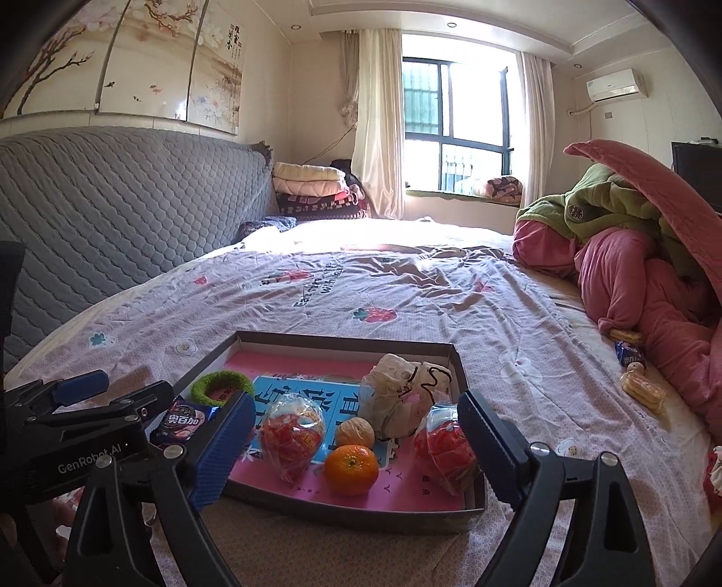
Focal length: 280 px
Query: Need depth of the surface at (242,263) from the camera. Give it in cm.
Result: 74.3
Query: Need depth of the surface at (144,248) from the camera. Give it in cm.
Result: 68.9
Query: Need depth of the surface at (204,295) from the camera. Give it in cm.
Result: 53.5
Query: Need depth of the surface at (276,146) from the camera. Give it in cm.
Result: 209.1
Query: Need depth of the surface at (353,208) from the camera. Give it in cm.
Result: 186.0
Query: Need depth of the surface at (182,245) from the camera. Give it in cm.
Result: 88.1
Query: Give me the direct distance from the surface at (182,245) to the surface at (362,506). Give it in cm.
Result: 106.1
